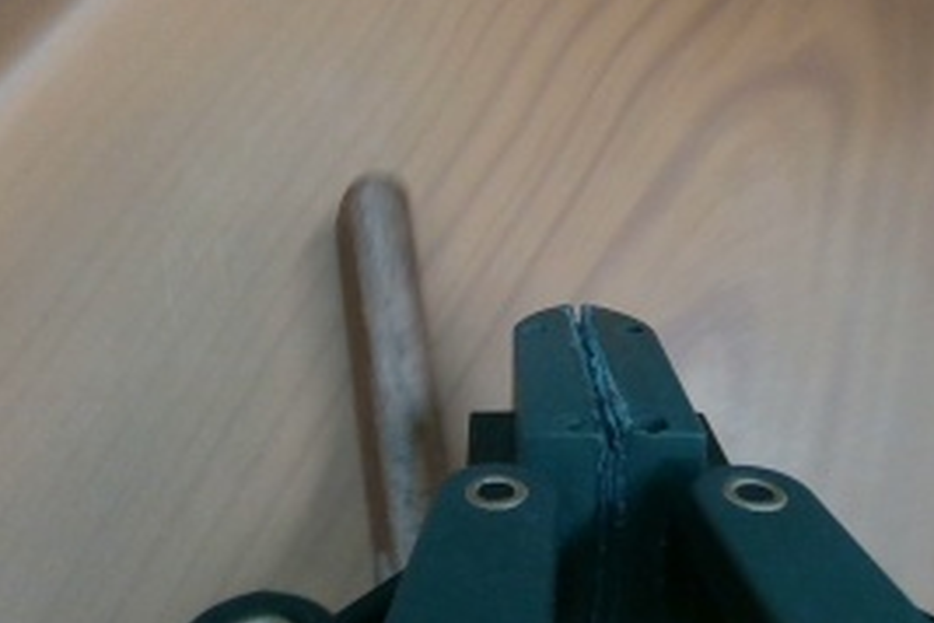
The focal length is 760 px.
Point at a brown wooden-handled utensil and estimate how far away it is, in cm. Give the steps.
Location: (390, 376)
Edge pixels: (354, 378), (427, 370)
Size in pixels = √((427 − 354)² + (378 − 370)²) = 73 px
True size ≈ 1.2 cm
Distance from the camera = focal length × true size ÷ size in pixels = 760 × 1.2 ÷ 73 = 12.5 cm
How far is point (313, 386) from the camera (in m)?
0.123
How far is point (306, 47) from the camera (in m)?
0.149
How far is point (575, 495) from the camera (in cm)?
7.7
